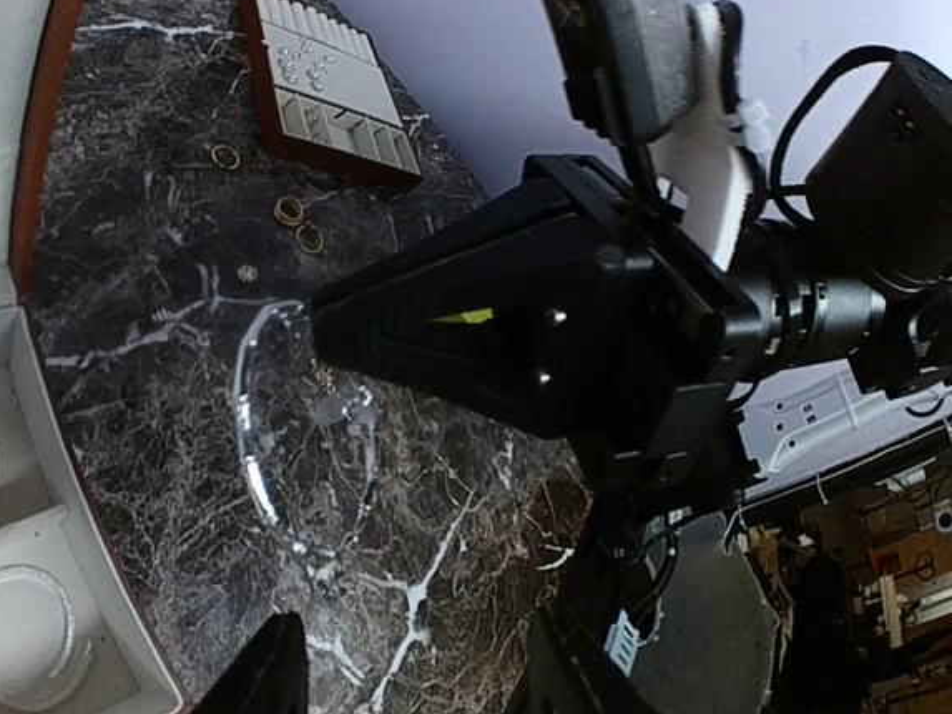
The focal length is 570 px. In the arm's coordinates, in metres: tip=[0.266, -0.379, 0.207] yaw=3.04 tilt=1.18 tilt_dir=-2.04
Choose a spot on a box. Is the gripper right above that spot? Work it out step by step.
Box: pixel (15, 626)
Going straight down, the gripper lands at: (134, 644)
Gap right in the picture ≈ -0.055 m
Gap up in the picture ≈ -0.005 m, after correcting for the viewing angle (in raw pixels, the point is above the landing spot)
Picture right, in the arm's axes = (cos(yaw), sin(yaw)) = (cos(3.04), sin(3.04)) = (-0.995, 0.101)
Picture up, in the arm's axes = (-sin(yaw), cos(yaw)) = (-0.101, -0.995)
Move = gap right * picture right + gap up * picture up = -0.055 * (-0.995, 0.101) + (-0.005) * (-0.101, -0.995) = (0.055, -0.001) m
Target = tip + move = (0.266, -0.379) + (0.055, -0.001) = (0.321, -0.380) m
Distance to move = sqrt(0.055^2 + (-0.001)^2) = 0.055 m
Lined up (within 0.02 m)? 0.055 >= 0.02, so no
